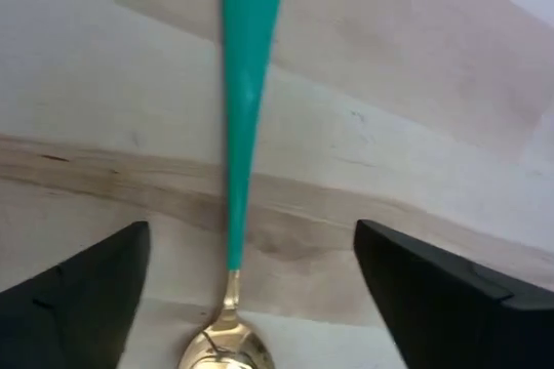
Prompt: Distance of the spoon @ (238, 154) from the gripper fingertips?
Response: 29 mm

